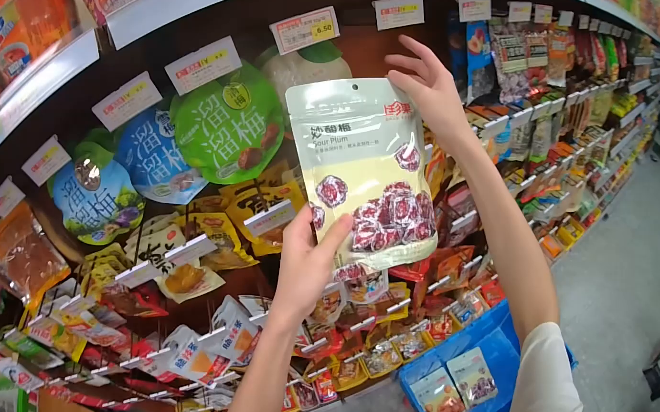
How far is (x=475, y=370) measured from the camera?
94.3 cm

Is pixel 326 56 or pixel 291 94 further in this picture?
pixel 326 56

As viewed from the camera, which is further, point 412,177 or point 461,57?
point 461,57

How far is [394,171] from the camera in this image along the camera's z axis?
34.0 centimetres

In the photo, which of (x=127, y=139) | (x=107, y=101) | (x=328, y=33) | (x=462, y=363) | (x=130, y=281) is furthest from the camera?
(x=462, y=363)

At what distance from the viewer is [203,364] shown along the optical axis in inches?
28.17

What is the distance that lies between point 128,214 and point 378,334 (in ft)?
3.643

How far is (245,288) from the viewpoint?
709 millimetres

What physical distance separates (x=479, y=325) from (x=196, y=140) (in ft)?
3.344

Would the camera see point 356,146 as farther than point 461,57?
No

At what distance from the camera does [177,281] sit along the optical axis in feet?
1.910

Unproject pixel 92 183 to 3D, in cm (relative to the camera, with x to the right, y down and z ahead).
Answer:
(-33.8, -3.9, 31.7)

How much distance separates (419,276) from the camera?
2.767 ft

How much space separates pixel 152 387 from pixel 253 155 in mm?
1064

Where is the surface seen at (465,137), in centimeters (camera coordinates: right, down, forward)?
(15.8, -8.2, 31.0)

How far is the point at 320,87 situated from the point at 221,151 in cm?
17.3

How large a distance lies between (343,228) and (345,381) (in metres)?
1.215

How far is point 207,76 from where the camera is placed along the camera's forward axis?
0.295 m

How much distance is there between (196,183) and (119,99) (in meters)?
0.198

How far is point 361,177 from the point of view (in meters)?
0.333

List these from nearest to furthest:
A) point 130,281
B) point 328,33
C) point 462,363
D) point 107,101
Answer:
point 107,101 → point 328,33 → point 130,281 → point 462,363

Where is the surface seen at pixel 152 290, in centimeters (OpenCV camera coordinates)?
(-44.4, 20.8, 61.5)

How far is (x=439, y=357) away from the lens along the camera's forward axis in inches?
38.26
